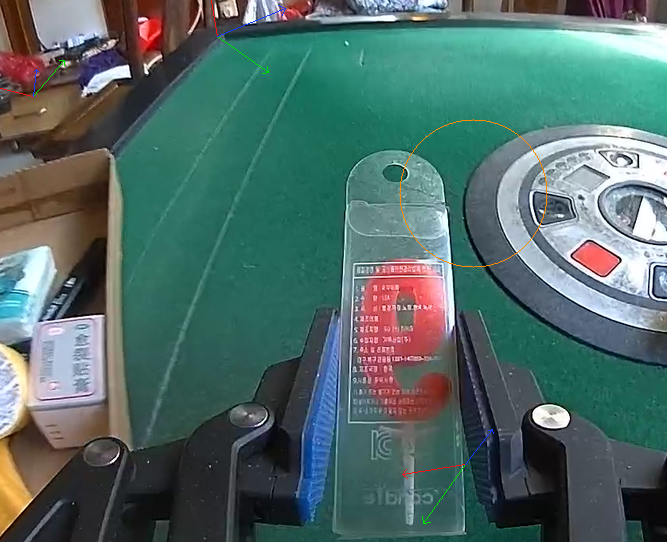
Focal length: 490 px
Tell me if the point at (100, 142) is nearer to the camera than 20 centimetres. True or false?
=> False.
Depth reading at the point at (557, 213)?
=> 26.8 centimetres.
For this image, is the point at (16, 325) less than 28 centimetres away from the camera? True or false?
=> True.
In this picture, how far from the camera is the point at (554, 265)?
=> 23.9 centimetres.
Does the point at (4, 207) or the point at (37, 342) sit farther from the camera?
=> The point at (4, 207).
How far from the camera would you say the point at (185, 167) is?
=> 35.6 centimetres.
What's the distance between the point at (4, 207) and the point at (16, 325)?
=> 14.2 centimetres.
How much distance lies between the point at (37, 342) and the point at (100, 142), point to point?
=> 27.9 centimetres.
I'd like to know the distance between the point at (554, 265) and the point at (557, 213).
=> 4.6 centimetres.
